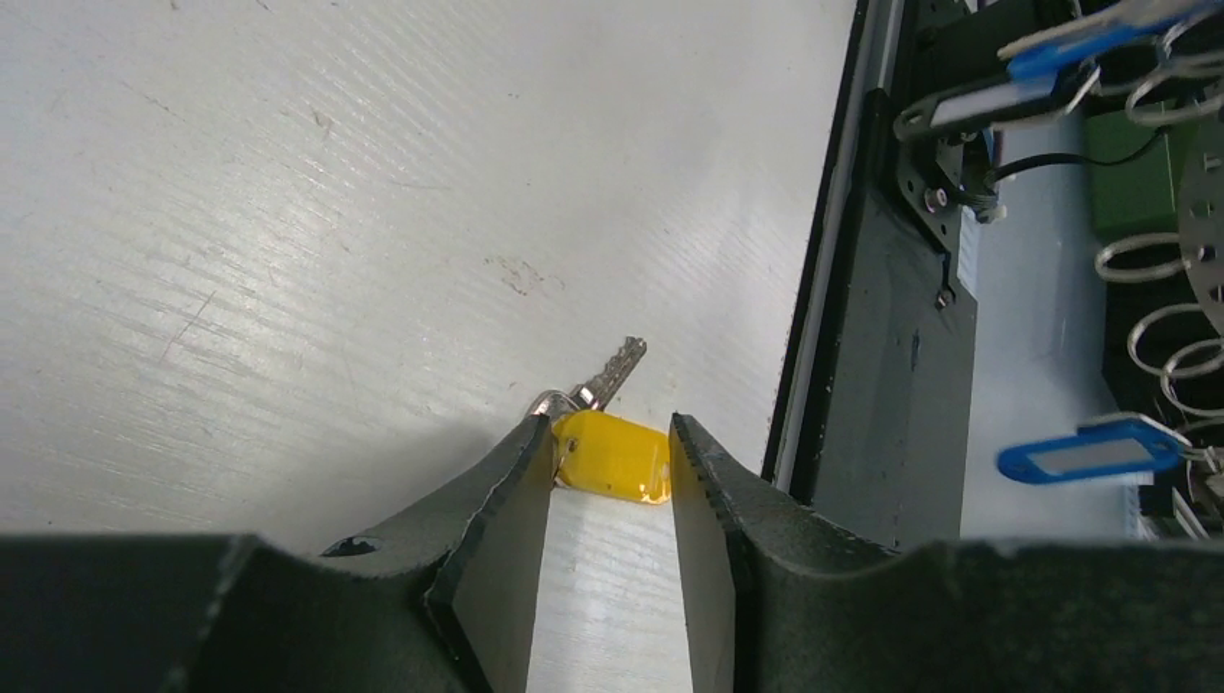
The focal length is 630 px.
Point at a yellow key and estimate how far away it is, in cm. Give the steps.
Position in the image: (614, 455)
Edge pixels: (605, 494), (620, 419)
Size in pixels = √((620 − 605)² + (494 − 419)²) = 76 px
Actual size ≈ 2.1 cm
Distance from the camera = focal length × actual size / size in pixels = 630 × 2.1 / 76 = 17.4 cm
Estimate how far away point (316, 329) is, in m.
0.136
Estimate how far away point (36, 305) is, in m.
0.107
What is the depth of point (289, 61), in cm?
14.0
